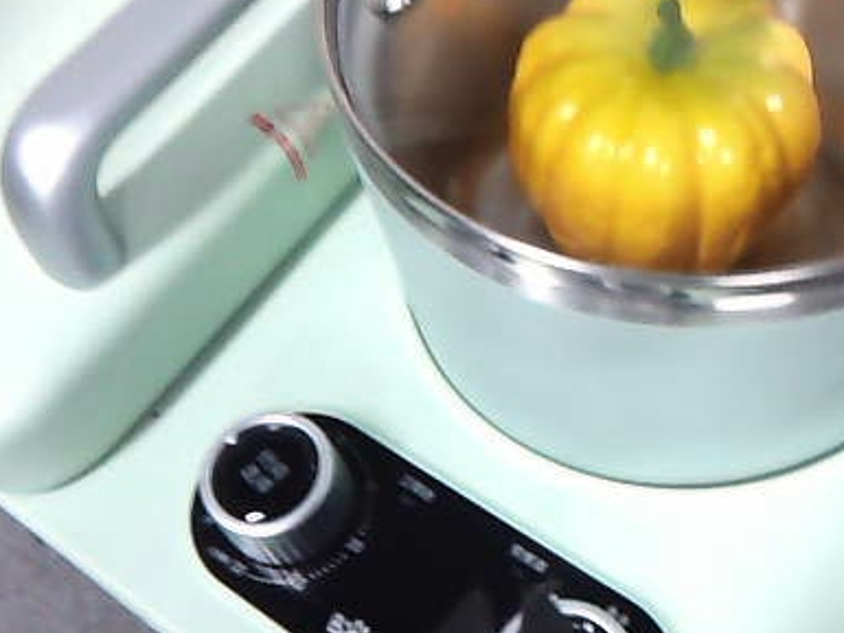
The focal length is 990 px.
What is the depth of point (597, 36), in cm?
24.9
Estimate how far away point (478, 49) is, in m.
0.26
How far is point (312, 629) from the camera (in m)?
0.24
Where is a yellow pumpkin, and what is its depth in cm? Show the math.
Location: (663, 108)
Edge pixels: (509, 117), (817, 136)
Size in pixels = √((817 − 509)² + (136 − 117)²) = 309 px
Real size ≈ 7.7 cm
Depth = focal length × real size ÷ size in pixels = 990 × 7.7 ÷ 309 = 24.7 cm
